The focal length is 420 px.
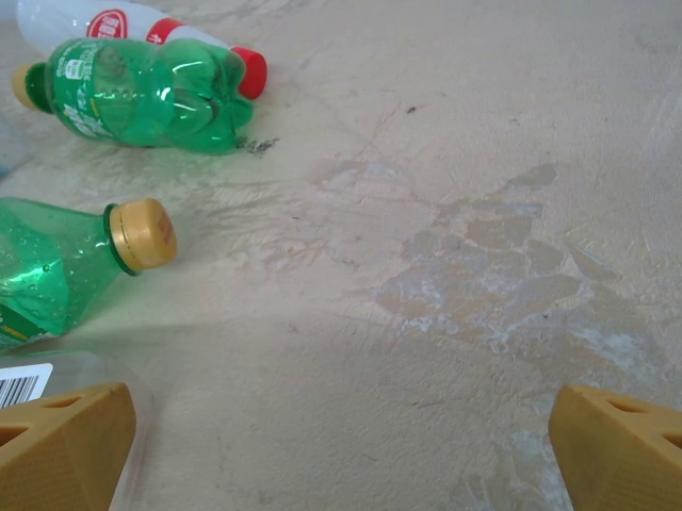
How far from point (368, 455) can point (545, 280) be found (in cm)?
9.9

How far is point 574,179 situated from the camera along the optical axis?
20.2 cm

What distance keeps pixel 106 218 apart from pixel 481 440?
0.17 metres

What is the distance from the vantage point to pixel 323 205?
0.713ft

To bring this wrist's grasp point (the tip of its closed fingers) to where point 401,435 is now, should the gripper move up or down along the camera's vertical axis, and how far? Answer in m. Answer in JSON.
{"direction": "down", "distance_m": 0.030}

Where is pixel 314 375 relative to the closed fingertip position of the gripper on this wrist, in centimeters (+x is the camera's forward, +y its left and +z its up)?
(6.9, 1.0, -1.4)

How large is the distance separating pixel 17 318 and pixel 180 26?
219 millimetres

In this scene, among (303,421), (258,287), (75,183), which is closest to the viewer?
(303,421)

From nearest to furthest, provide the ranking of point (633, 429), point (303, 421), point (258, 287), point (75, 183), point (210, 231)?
point (633, 429), point (303, 421), point (258, 287), point (210, 231), point (75, 183)

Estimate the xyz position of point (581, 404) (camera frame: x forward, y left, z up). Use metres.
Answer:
(0.082, -0.048, -0.030)

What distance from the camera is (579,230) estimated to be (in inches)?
7.27

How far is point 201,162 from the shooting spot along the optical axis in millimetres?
256

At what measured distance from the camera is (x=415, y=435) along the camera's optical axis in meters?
0.14

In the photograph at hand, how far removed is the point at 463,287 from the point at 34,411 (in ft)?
0.48

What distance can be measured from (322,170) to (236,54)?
0.275ft

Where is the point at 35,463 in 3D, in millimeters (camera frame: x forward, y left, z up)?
(67, 49, -34)

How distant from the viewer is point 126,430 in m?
0.09

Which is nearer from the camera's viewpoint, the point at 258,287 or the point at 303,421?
the point at 303,421

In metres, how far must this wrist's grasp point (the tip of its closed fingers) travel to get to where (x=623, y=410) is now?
0.06

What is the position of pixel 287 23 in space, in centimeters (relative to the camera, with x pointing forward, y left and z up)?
(35.6, 4.4, 19.5)

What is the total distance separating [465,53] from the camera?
0.937ft

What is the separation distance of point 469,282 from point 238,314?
10.1cm

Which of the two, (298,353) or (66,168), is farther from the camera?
(66,168)

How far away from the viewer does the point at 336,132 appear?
0.832 feet

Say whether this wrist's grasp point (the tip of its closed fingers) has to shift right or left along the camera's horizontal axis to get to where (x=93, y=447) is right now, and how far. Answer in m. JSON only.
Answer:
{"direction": "left", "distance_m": 0.049}

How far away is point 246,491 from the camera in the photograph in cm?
14.1

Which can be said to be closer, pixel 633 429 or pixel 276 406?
pixel 633 429
